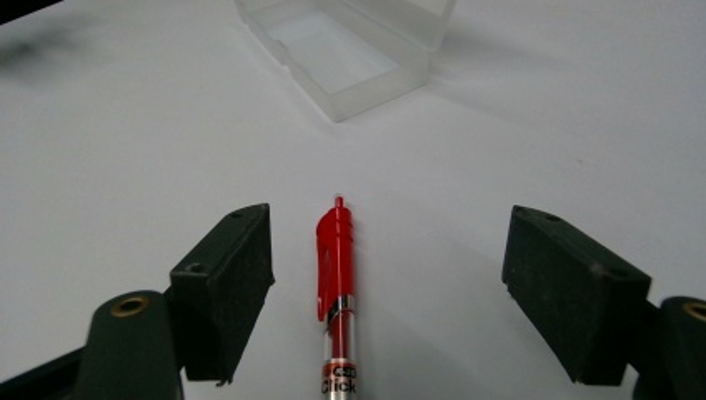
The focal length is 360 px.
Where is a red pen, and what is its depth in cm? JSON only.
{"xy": [333, 229], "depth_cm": 15.5}
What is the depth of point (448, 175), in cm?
17.9
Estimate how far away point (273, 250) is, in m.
0.165
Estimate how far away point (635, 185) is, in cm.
16.0
